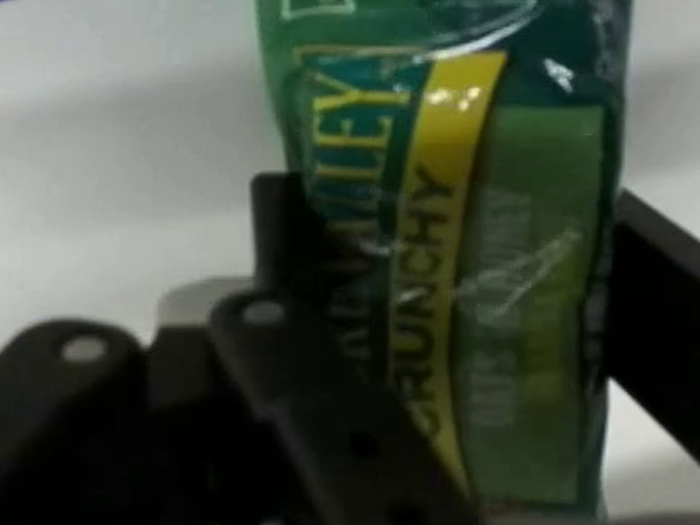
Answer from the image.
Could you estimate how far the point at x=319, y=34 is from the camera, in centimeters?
The depth is 13.7 centimeters.
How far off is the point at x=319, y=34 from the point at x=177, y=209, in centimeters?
Roughly 6.4 centimeters.
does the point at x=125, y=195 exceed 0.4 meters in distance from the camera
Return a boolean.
False
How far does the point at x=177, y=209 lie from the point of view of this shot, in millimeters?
Depth: 193 millimeters.
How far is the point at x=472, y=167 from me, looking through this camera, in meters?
I'd say 0.140 meters.
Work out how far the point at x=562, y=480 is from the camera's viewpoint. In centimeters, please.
Its depth is about 15.4 centimeters.
